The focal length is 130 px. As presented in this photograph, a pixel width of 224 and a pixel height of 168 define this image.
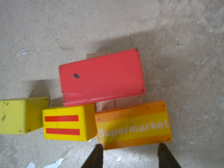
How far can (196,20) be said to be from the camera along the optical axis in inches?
4.29

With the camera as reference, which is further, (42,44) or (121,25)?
(42,44)

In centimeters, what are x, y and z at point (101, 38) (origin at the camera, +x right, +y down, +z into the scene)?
(-1.1, -4.6, 13.8)

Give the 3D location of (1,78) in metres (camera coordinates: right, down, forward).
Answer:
(-0.134, -0.007, 0.177)

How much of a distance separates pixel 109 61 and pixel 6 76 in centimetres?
15.3

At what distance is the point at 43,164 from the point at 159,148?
13.7cm

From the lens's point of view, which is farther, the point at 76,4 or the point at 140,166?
the point at 76,4

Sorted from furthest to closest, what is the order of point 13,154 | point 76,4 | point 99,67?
1. point 13,154
2. point 76,4
3. point 99,67

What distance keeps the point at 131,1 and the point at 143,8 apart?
1.5 cm

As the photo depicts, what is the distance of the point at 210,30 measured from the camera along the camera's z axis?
0.105 m

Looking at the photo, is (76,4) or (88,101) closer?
(88,101)

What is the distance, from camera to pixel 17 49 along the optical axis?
0.170m

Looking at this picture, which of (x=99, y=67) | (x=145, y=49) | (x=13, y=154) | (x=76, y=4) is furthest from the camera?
(x=13, y=154)

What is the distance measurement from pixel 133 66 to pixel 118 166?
102 millimetres

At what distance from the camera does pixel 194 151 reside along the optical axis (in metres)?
0.110

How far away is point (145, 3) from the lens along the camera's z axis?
123 mm

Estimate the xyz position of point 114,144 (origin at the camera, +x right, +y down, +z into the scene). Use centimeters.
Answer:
(0.3, 4.4, 10.2)

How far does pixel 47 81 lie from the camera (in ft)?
0.515

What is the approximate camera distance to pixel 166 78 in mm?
117

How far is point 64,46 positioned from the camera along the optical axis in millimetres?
151

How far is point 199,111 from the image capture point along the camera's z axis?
109 mm

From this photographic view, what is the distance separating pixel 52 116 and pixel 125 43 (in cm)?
9.8

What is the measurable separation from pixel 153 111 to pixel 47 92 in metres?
0.121
